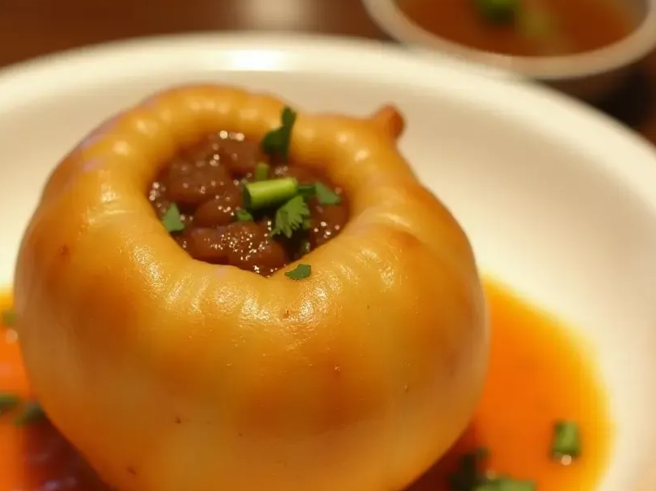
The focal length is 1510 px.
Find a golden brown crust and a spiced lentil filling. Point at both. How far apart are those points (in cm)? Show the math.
Golden brown crust: at (248, 339), depth ≈ 30.3 cm
Spiced lentil filling: at (246, 200), depth ≈ 32.4 cm
Offset in the image plane ≈ 3.0 cm
Depth offset = 32.4 - 30.3 = 2.1 cm
Total distance = √(offset in the image plane² + depth offset²) = √(3.0² + 2.1²) = 3.7 cm
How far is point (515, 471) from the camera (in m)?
0.362
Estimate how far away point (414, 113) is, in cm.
43.7
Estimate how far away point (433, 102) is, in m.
0.435
